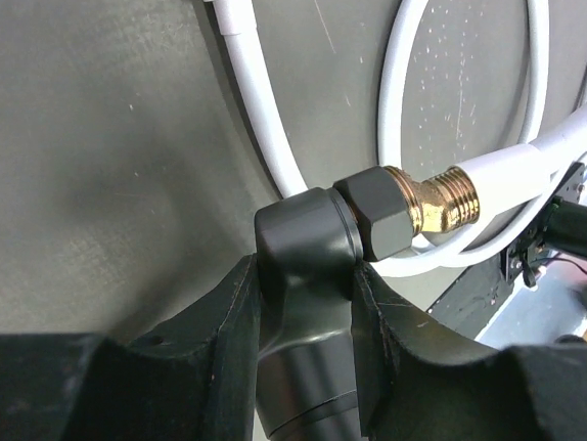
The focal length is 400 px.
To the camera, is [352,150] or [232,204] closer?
[232,204]

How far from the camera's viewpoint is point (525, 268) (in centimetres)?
47.2

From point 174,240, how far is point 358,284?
0.107m

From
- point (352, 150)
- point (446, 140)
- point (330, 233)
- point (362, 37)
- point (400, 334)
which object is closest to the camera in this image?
point (400, 334)

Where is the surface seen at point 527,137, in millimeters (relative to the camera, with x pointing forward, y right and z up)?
(357, 214, 76)

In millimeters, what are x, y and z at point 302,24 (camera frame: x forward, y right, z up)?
(197, 4, 98)

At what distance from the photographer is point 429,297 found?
0.378m

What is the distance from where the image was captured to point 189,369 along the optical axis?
2.30 inches

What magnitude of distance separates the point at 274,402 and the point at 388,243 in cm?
7.5

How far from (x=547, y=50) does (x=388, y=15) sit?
201mm

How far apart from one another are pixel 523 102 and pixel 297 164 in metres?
0.275

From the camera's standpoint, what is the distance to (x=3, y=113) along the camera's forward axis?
0.137 m

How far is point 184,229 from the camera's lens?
0.636 feet

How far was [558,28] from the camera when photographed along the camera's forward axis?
371mm

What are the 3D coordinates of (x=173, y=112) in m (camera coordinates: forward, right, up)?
(0.173, -0.052, 0.047)

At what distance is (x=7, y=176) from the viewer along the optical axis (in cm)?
14.4

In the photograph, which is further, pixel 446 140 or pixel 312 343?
pixel 446 140

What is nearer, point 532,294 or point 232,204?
point 232,204

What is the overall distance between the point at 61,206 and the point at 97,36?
0.215 ft

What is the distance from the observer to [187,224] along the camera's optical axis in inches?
7.64

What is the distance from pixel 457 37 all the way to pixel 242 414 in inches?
11.16

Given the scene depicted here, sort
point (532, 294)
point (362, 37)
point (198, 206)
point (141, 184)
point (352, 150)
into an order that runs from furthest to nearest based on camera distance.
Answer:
point (532, 294), point (352, 150), point (362, 37), point (198, 206), point (141, 184)

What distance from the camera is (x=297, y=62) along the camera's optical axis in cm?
20.3
